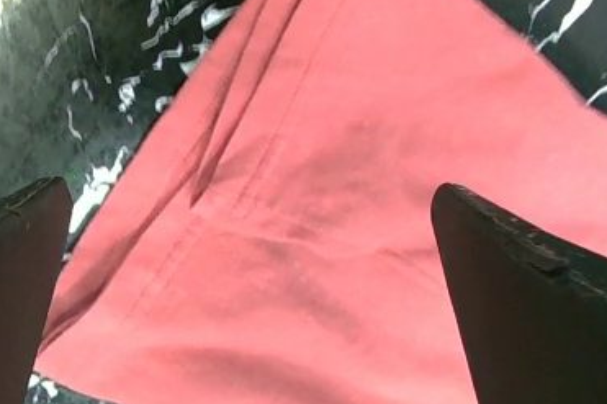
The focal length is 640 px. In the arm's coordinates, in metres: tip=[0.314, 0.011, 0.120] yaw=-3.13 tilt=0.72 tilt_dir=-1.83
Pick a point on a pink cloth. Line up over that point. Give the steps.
Pink cloth: at (251, 296)
Where the gripper would land: (193, 123)
Error right in the picture ≈ 0.025 m
Error up in the picture ≈ -0.077 m
Picture right, in the arm's axes = (cos(yaw), sin(yaw)) = (cos(-3.13), sin(-3.13)) = (-1.000, -0.012)
Picture up, in the arm's axes = (-sin(yaw), cos(yaw)) = (0.012, -1.000)
Move = error right × picture right + error up × picture up = 0.025 × (-1.000, -0.012) + (-0.077) × (0.012, -1.000) = (-0.026, 0.077) m
New position = tip + move = (0.314, 0.011) + (-0.026, 0.077) = (0.288, 0.088) m
Distance to move = √((-0.026)² + 0.077²) = 0.081 m
Lined up before moving (within 0.02 m)? 0.081 ≥ 0.02, so no
